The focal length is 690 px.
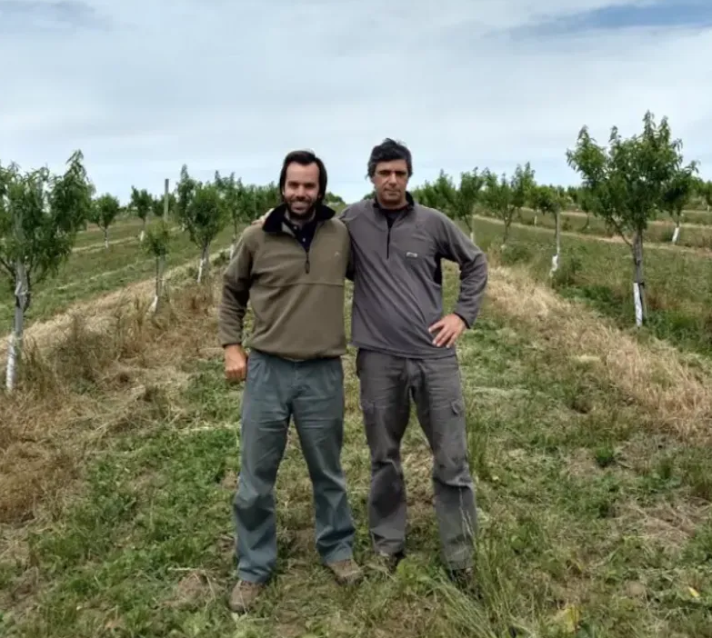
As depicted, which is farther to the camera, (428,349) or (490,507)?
(490,507)

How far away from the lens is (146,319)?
10384 mm

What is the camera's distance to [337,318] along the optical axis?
314 cm

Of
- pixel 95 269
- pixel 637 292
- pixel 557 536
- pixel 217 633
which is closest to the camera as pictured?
pixel 217 633

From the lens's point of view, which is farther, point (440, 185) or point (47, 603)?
point (440, 185)

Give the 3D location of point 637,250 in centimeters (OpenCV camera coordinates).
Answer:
(491, -120, 1204)

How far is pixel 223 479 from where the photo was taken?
4.70 metres

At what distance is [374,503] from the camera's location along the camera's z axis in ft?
11.4

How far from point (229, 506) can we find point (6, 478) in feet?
5.38

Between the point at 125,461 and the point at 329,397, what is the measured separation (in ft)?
8.64

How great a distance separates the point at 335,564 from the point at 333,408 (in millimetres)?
788

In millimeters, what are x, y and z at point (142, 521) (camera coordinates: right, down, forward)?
(-1259, 1192, 4063)

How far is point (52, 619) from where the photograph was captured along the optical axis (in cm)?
302

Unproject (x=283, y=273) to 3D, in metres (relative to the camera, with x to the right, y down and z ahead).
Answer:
(-0.32, -0.20, 3.05)

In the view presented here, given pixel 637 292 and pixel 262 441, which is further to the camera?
pixel 637 292

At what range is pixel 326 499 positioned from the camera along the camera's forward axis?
10.9 feet

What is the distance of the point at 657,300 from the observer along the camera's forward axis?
12454 mm

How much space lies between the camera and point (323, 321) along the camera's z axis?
10.1ft

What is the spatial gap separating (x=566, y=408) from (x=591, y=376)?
36.8 inches

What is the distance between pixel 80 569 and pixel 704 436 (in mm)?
4303

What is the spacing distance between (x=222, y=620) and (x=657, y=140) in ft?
37.2

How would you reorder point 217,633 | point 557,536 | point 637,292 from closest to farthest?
point 217,633, point 557,536, point 637,292

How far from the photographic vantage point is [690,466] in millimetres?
4469
